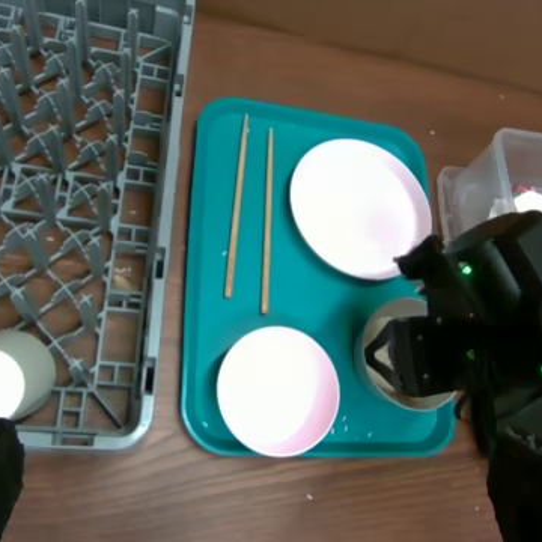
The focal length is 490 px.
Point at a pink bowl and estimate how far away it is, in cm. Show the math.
Position in the image: (277, 386)
Endpoints: (232, 346), (323, 437)
Size in pixels = √((323 - 232)² + (437 - 346)²) = 129 px
Actual size ≈ 12.0 cm
Depth = focal length · actual size / size in pixels = 490 · 12.0 / 129 = 45.6 cm
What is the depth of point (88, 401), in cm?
44.4
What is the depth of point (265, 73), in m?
0.65
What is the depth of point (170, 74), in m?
0.53
